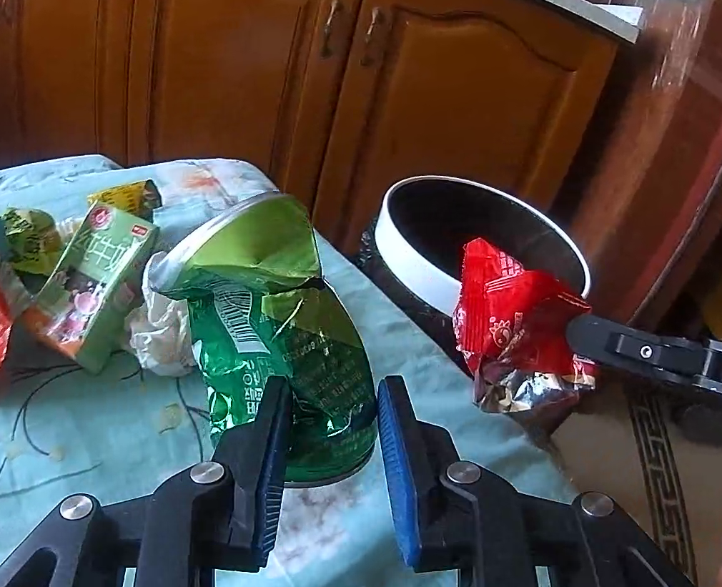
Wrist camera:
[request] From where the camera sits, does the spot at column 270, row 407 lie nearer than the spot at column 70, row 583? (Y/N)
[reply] N.
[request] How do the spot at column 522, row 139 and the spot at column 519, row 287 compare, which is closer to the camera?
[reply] The spot at column 519, row 287.
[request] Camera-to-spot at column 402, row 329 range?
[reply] 29.5 centimeters.
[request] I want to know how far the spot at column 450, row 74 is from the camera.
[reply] 68.7 centimeters.
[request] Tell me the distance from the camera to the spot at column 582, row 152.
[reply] 81.9 centimeters.
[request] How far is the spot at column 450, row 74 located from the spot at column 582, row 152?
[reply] 34.6 centimeters.
